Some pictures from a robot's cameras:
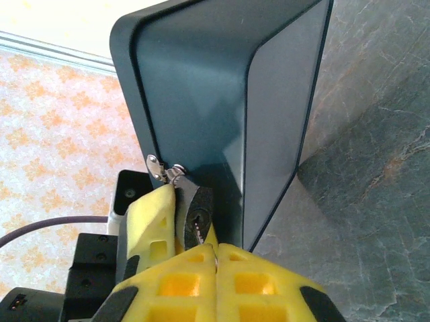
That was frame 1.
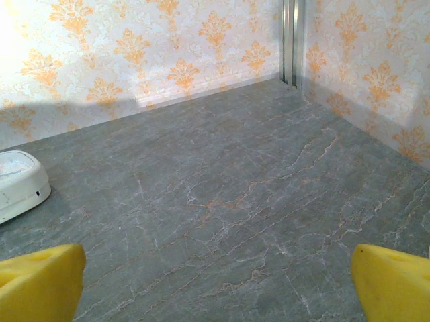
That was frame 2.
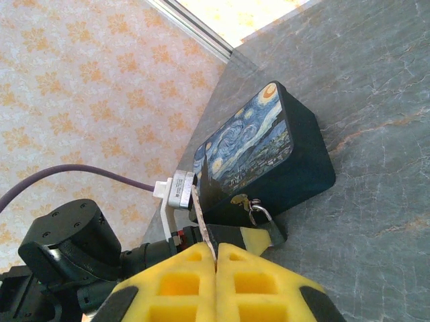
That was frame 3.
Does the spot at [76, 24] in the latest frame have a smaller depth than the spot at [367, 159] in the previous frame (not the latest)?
nope

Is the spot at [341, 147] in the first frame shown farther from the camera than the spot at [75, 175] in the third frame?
nope

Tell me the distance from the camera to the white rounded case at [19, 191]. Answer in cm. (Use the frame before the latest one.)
around 26.5cm

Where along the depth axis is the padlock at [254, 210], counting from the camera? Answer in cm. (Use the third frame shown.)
around 28.5cm

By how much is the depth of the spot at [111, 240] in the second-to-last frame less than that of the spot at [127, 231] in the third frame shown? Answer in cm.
47.3cm

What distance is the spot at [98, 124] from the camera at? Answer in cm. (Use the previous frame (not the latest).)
around 44.0cm

